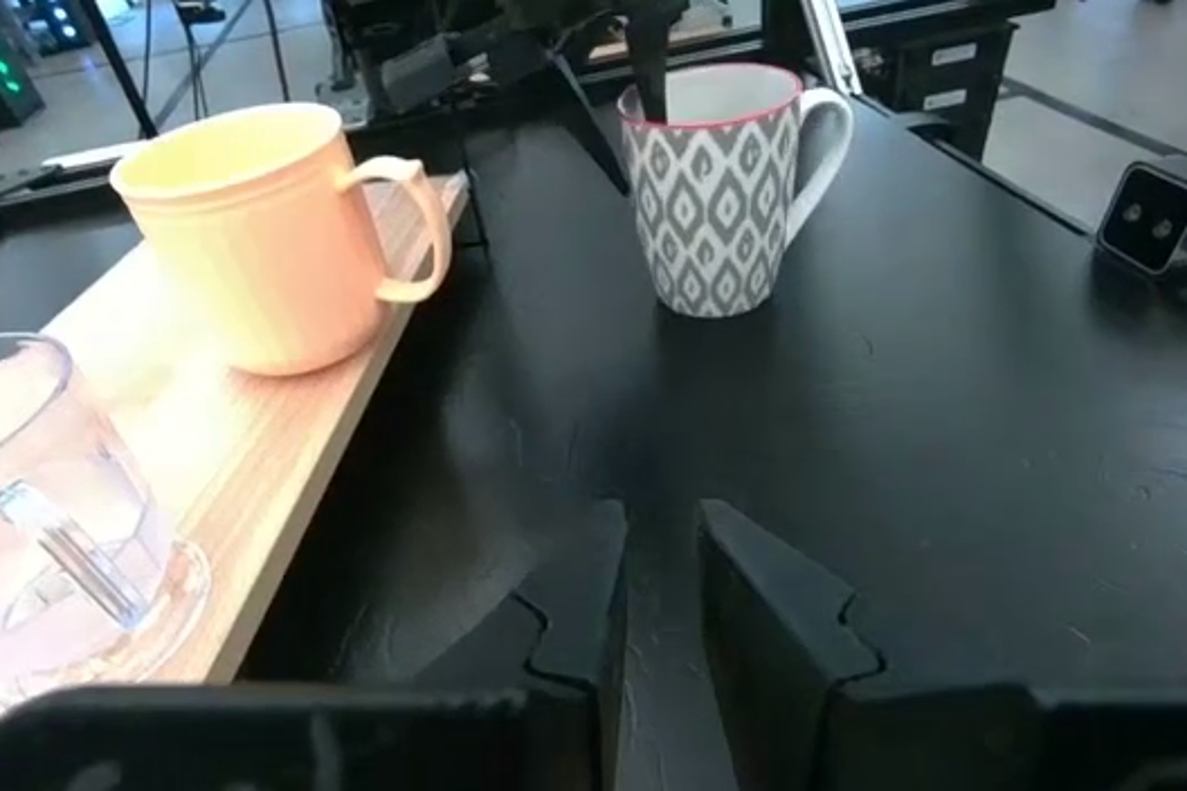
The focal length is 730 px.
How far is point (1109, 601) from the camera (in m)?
0.232
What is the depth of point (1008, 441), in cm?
29.0
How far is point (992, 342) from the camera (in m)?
0.338
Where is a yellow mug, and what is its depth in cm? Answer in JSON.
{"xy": [241, 192], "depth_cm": 24.9}
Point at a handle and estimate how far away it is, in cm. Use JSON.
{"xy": [396, 169], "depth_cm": 26.9}
